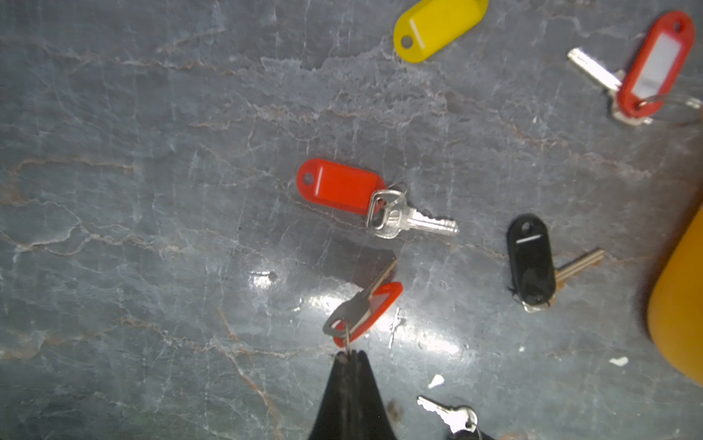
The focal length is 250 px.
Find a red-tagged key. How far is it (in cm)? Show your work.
Pixel: (335, 185)
Edge pixels: (297, 175), (372, 195)
Size in the image = sqrt((372 - 297)^2 + (195 - 175)^2) = 78 px
Real size ≈ 4.1 cm
Depth = focal length * real size / size in the image = 250 * 4.1 / 78 = 13.1 cm
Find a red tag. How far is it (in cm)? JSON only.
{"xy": [386, 294], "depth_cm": 14.2}
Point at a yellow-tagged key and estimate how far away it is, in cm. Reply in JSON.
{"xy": [435, 20], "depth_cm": 11.8}
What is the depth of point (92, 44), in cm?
12.0
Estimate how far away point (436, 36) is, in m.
0.119
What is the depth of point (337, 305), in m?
0.145
